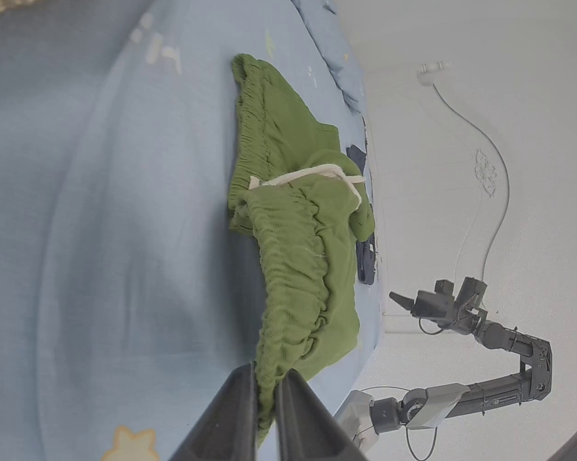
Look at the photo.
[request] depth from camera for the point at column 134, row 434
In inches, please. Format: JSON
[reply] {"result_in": 3.2}
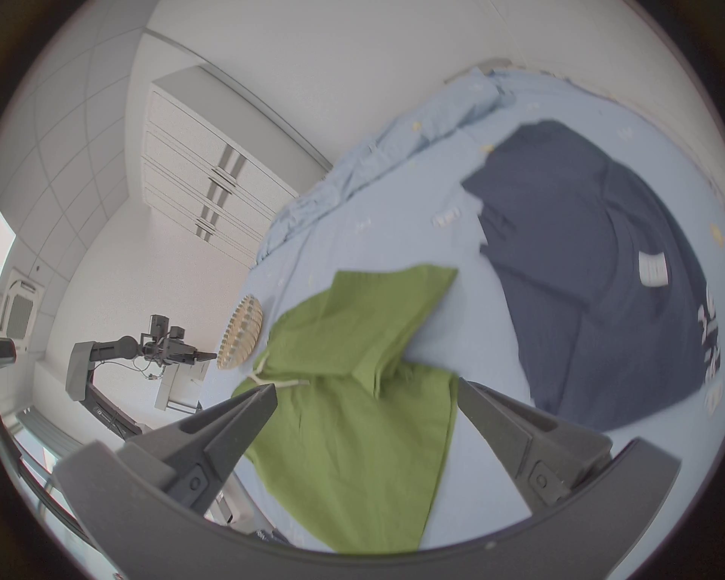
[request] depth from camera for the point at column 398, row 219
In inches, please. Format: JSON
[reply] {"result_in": 15.3}
